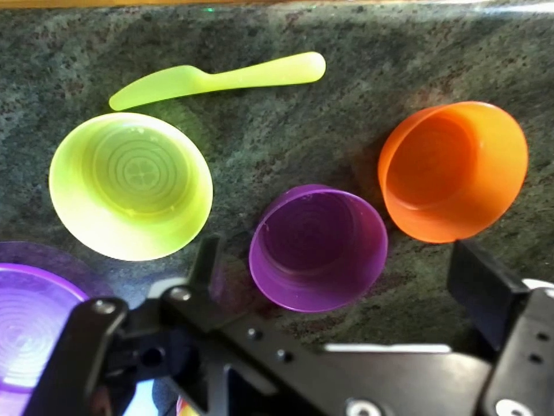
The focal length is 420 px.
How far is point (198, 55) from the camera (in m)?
0.33
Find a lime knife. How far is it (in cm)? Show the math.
Location: (178, 81)
Endpoints: (116, 93), (324, 62)
Apparent size = √((324 - 116)² + (93 - 62)²) = 210 px
Actual size ≈ 16.6 cm
Depth = focal length × actual size / apparent size = 420 × 16.6 / 210 = 33.2 cm
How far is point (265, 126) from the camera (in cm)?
35.8
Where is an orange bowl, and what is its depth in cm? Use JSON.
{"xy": [452, 165], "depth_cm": 38.4}
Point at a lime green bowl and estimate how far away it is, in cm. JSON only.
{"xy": [129, 174], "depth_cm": 36.0}
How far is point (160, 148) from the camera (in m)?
0.35
